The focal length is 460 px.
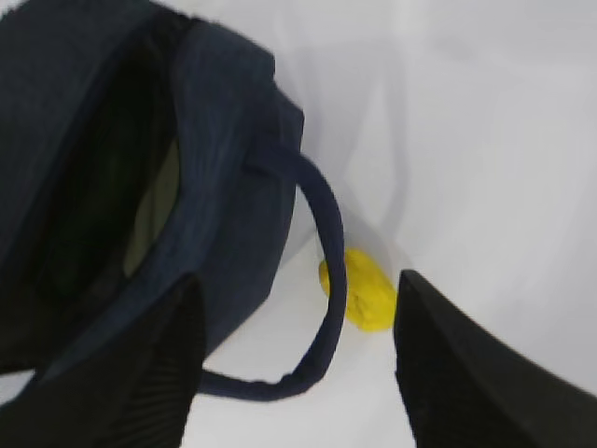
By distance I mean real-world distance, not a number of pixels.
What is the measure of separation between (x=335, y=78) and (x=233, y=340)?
24.1 cm

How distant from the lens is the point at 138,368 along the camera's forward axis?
76 millimetres

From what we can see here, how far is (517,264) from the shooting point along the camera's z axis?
365mm

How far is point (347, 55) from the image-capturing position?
0.409 m

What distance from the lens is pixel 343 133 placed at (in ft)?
1.304

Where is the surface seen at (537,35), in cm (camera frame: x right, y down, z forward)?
(20.0, -14.5, 39.0)

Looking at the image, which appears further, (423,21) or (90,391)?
(423,21)

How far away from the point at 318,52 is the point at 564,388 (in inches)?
14.99

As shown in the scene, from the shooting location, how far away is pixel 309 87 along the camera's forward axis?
0.408m

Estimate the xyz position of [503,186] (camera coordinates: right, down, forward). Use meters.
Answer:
(0.165, -0.017, 0.376)

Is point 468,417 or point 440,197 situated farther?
point 440,197

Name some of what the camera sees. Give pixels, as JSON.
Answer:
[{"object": "bag", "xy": [299, 374]}]

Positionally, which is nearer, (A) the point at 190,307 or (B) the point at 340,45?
(A) the point at 190,307

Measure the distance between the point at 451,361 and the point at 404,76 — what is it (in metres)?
0.355

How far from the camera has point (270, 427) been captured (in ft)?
1.193

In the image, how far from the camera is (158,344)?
0.084m

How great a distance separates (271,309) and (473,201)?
188mm

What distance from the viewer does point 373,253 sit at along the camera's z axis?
14.87 inches
